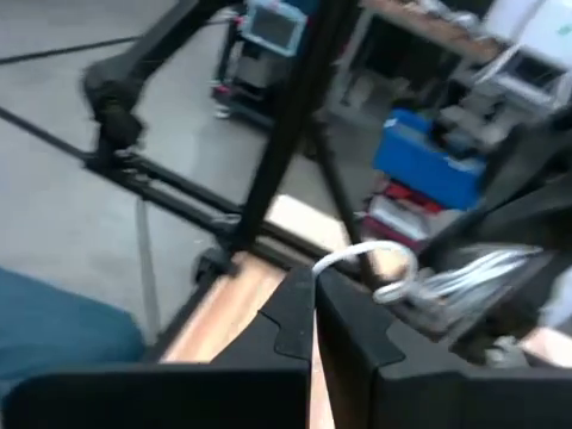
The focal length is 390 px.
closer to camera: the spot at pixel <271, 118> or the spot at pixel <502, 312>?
the spot at pixel <502, 312>
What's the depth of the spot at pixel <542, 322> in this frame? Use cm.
48.6 cm
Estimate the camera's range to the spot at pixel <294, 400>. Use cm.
3.5 cm
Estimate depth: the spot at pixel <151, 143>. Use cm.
200.2 cm
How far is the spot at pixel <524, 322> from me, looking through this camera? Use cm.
48.3 cm
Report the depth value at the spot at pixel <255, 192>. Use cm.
50.8 cm
